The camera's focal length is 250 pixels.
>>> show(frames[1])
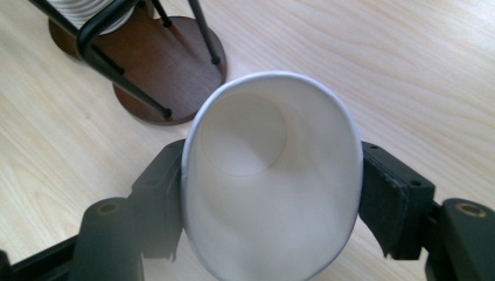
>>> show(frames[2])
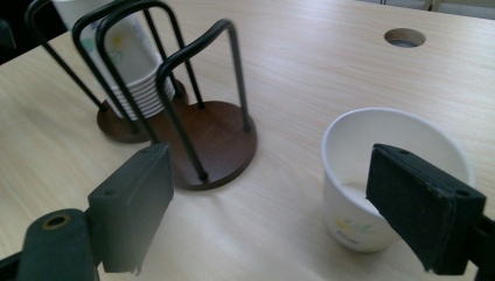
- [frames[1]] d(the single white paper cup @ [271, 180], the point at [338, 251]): 60 mm
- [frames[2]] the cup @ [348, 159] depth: 191 mm
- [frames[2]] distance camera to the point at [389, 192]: 85 mm
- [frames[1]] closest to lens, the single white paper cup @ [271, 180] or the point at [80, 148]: The single white paper cup @ [271, 180]
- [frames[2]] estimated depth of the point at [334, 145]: 169 mm
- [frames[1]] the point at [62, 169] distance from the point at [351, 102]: 267 mm
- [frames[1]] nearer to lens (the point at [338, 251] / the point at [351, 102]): The point at [338, 251]
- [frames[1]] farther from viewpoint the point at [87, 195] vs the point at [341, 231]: The point at [87, 195]
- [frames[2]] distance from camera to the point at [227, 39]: 390 mm
